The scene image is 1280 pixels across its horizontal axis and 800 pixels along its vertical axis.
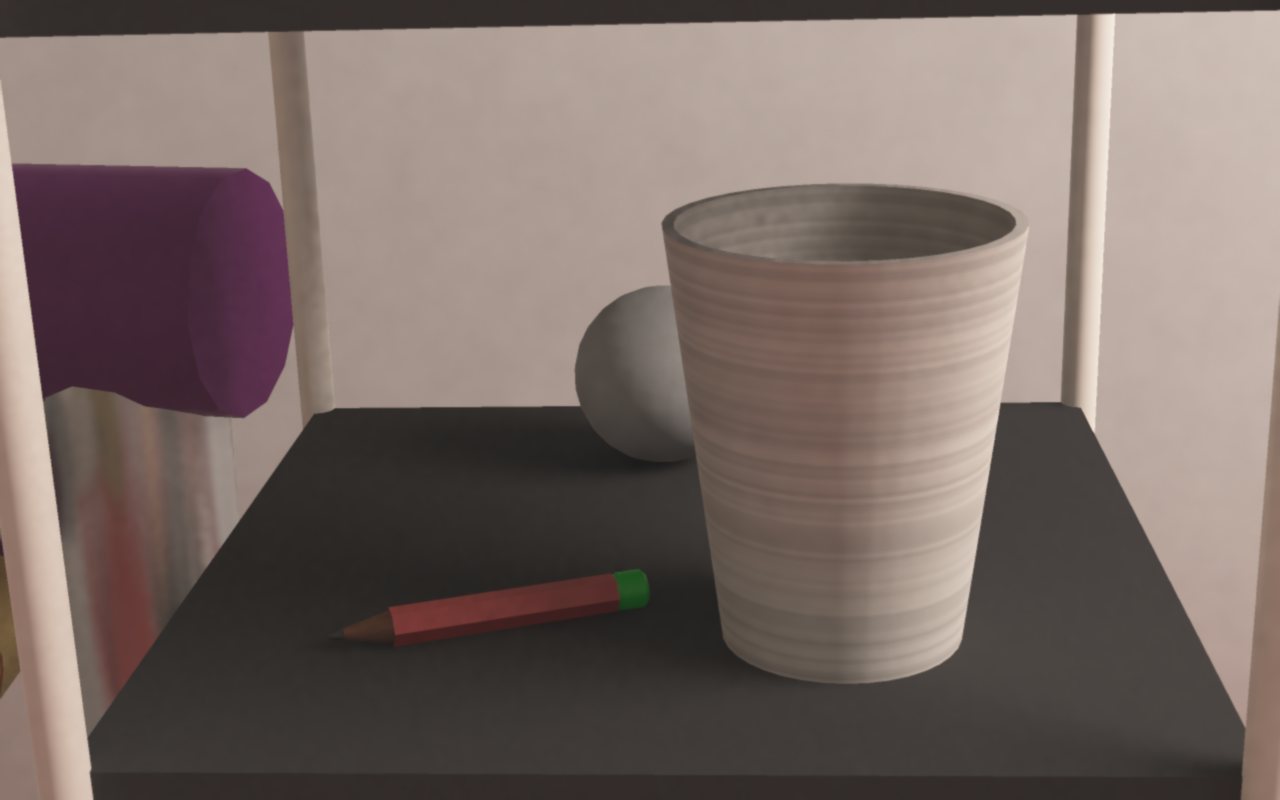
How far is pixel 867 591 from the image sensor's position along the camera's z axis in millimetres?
451

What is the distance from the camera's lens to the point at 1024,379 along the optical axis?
44.67 inches

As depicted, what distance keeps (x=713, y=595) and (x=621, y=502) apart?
3.00 inches

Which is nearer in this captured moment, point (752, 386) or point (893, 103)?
point (752, 386)

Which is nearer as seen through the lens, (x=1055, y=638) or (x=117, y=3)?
(x=117, y=3)

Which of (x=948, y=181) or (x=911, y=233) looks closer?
(x=911, y=233)

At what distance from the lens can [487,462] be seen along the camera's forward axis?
0.621 m

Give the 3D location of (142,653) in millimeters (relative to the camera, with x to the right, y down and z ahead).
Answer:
(-190, 97, 725)

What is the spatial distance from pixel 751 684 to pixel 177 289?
297mm

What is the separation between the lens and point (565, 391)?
3.912ft

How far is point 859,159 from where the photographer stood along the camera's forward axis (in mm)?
1112

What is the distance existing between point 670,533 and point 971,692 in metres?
0.128

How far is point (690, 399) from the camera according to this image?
46.3 centimetres

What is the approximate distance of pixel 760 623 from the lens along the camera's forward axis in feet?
1.525

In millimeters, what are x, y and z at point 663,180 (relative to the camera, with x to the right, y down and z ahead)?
(14, -132, 1138)

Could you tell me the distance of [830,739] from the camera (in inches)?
17.15

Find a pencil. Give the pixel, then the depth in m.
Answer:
(501, 609), 0.492 m

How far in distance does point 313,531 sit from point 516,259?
61.8 centimetres
